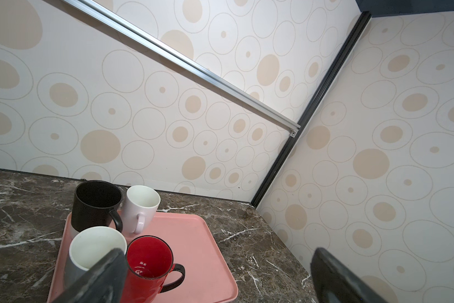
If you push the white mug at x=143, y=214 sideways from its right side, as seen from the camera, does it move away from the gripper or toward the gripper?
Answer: Away from the gripper.
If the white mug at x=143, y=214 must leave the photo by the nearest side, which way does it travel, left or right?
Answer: Left.
